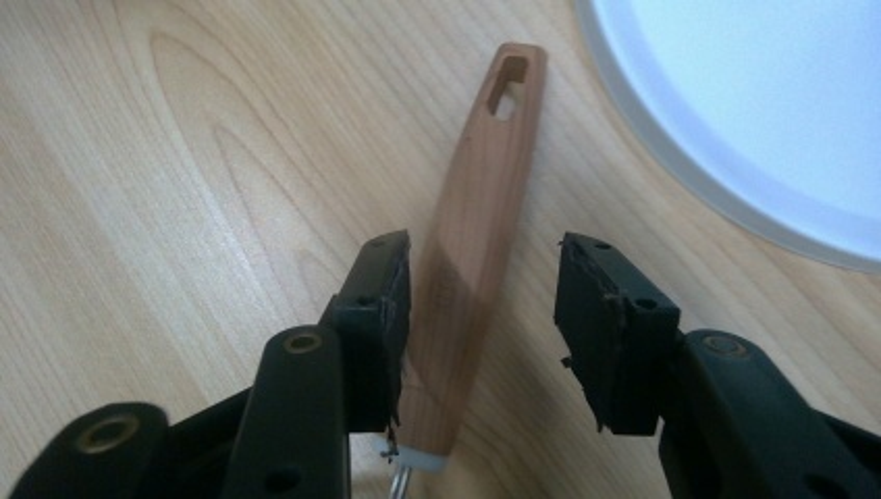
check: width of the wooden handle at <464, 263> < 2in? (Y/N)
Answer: Y.
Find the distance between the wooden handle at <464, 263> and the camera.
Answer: 11.8cm.
